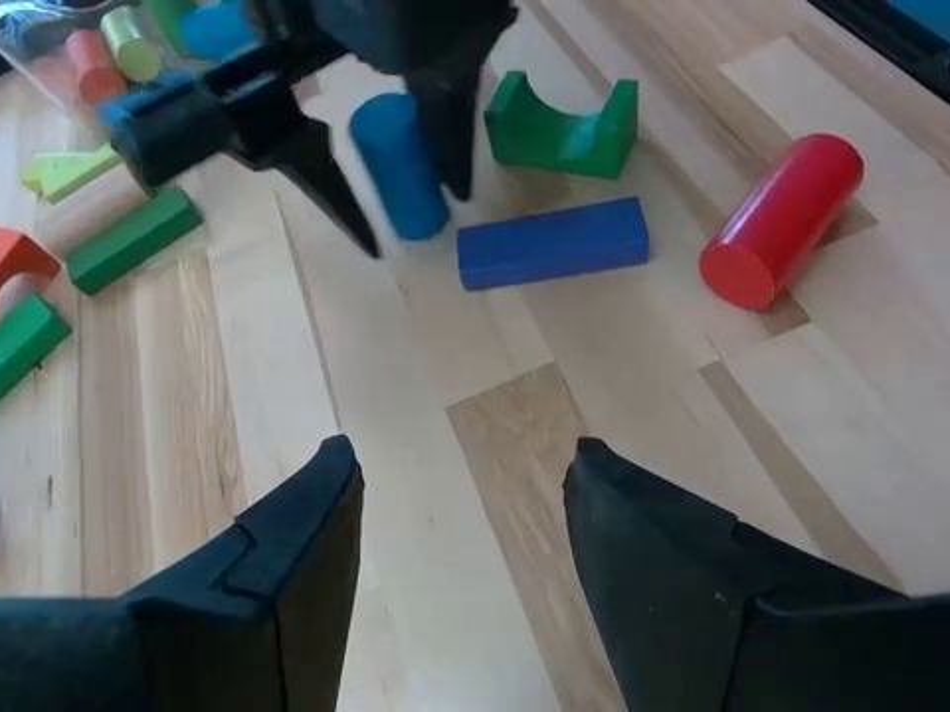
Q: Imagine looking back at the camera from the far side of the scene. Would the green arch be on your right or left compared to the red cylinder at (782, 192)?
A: right
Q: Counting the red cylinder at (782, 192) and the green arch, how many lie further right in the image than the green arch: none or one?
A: one
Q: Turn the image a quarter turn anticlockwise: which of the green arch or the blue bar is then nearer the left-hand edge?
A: the green arch
